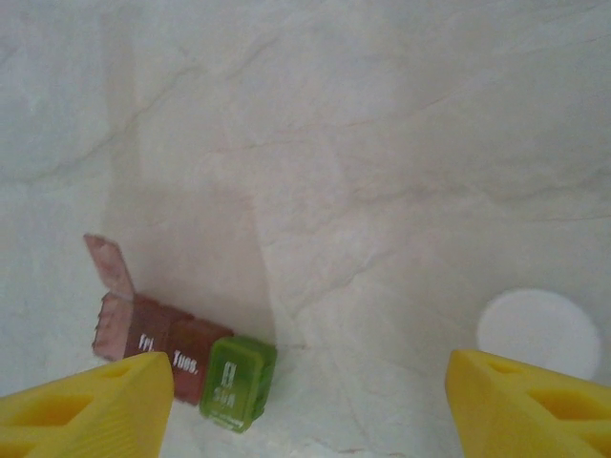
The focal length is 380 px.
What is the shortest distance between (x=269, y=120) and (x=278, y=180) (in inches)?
1.43

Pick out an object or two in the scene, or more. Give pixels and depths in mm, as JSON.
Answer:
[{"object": "white round disc", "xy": [539, 334], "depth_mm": 156}]

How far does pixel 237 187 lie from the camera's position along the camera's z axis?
8.68 inches

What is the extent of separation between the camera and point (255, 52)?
22.4cm

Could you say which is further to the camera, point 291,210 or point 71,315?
point 71,315

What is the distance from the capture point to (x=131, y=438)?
2.89 inches

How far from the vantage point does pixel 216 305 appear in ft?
0.72

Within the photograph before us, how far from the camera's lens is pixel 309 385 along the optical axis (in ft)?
0.63

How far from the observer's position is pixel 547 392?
69 millimetres

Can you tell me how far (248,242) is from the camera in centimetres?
21.4

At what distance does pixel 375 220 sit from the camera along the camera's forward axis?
187mm

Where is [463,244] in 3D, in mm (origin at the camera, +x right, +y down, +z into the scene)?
(74, 7, 170)

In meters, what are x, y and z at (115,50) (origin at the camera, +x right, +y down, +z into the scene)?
(-0.137, -0.132, 0.273)

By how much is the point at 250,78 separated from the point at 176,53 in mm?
65

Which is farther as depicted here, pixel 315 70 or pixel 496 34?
pixel 315 70

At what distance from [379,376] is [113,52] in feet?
0.93

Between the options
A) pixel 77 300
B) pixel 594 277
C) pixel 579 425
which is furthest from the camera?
pixel 77 300
